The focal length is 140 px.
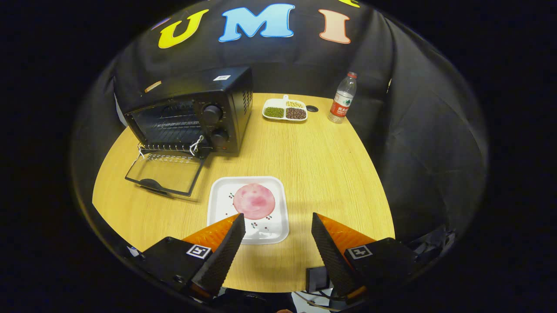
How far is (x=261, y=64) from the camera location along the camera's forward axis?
51.0cm

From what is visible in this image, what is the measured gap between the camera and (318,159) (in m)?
0.34

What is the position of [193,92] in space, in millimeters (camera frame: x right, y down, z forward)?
(-162, -139, 189)

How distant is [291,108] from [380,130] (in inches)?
19.30

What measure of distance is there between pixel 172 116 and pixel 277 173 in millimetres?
425

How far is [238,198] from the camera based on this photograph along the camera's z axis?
246mm

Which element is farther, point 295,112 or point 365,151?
point 295,112

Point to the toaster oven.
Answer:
(191, 113)

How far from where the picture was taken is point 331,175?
1.008 feet

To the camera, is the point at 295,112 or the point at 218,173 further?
the point at 295,112

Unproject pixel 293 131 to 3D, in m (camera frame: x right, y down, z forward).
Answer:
(0.033, -0.098, 0.426)

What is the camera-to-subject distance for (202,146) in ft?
0.94

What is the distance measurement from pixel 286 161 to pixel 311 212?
0.15 meters

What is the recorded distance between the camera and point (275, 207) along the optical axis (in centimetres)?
24.3

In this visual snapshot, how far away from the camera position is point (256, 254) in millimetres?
171

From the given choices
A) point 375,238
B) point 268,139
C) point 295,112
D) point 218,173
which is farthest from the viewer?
point 295,112

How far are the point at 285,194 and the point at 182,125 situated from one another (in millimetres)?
396

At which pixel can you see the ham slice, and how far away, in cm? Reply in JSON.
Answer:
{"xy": [254, 201], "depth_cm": 24.5}

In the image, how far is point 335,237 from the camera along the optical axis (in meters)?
0.09
